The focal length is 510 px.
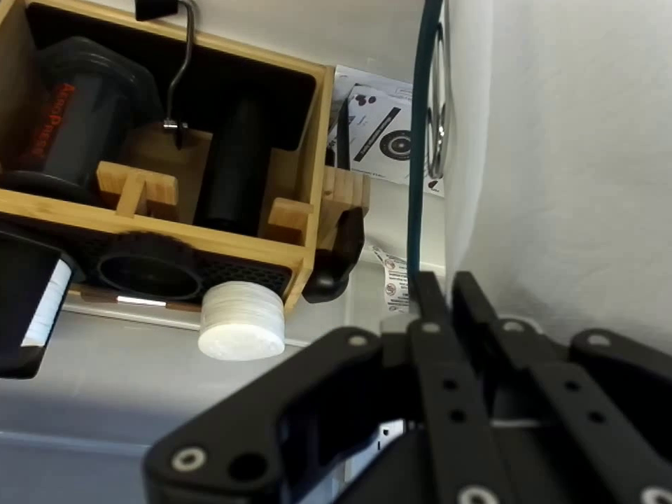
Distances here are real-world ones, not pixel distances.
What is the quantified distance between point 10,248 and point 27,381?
123mm

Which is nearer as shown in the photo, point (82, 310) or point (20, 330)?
point (20, 330)

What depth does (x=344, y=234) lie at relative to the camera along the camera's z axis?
42.0cm

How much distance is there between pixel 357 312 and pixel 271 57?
0.808 feet

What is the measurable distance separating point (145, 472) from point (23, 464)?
0.375 metres

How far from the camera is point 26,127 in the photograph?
1.359ft

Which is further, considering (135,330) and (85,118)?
(135,330)

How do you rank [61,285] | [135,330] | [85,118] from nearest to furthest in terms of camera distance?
[61,285] < [85,118] < [135,330]

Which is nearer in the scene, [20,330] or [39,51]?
[20,330]

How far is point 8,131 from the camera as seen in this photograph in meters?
0.393

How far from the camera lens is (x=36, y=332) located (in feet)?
1.095

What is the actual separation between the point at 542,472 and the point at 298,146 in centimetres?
44.7

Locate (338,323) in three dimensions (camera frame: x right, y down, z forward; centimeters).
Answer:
(0.3, 6.9, 49.5)

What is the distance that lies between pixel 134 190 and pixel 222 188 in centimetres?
7.8

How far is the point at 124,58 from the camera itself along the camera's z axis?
1.367 ft

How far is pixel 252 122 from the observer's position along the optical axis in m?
0.450

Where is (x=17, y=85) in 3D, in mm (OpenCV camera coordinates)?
(-245, -128, 402)

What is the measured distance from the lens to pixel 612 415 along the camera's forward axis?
87mm

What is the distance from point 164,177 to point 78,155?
80 mm

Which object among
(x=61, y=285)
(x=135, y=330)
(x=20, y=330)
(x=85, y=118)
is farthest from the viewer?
(x=135, y=330)

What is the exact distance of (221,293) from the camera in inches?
15.03

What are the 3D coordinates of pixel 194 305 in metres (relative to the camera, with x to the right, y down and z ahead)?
(-0.114, 0.043, 0.417)

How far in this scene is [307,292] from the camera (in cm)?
44.6
